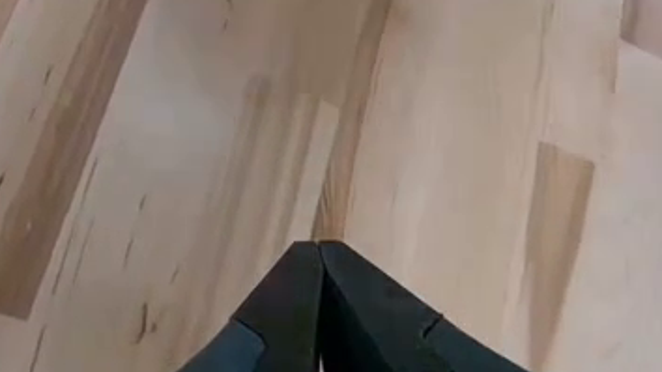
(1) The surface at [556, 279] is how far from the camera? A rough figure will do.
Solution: 0.27 metres
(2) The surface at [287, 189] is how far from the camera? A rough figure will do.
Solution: 0.24 metres
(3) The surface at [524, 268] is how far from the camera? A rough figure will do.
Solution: 0.27 metres
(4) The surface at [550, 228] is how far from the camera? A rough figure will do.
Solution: 0.28 metres
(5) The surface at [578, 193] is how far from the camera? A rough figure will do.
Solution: 0.29 metres
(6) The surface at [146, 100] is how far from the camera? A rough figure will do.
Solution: 0.22 metres
